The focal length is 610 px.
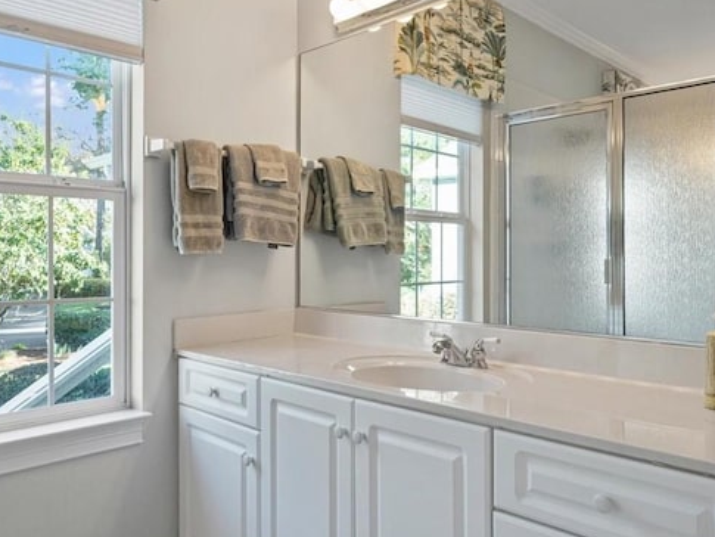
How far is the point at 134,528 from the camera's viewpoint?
1973 millimetres

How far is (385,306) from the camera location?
2159 millimetres

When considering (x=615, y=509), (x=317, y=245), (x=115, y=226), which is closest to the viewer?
(x=615, y=509)

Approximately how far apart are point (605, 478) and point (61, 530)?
157cm

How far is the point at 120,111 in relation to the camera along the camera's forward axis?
1.98 meters

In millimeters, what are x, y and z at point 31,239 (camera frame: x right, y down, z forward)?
(-982, -87, 1797)

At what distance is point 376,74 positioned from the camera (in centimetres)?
217

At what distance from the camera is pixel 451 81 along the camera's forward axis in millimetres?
1960

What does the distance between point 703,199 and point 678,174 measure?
0.08 meters

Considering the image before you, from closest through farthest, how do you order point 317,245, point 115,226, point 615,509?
point 615,509 < point 115,226 < point 317,245

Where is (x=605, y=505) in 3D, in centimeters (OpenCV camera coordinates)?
(43, 41, 108)

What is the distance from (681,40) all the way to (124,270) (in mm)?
1728

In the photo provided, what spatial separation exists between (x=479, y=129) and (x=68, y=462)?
1604 mm

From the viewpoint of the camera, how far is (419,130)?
80.6 inches

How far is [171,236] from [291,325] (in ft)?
2.03

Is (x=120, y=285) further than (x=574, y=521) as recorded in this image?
Yes

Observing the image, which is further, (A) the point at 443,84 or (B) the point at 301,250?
(B) the point at 301,250

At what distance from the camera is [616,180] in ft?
5.16

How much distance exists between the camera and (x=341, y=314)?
2249 mm

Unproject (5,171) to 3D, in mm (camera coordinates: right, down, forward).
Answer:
(-1031, -283, 1737)

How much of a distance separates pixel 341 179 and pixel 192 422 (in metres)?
1.00

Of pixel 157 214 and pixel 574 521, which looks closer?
pixel 574 521

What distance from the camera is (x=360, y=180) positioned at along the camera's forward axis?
7.22 feet
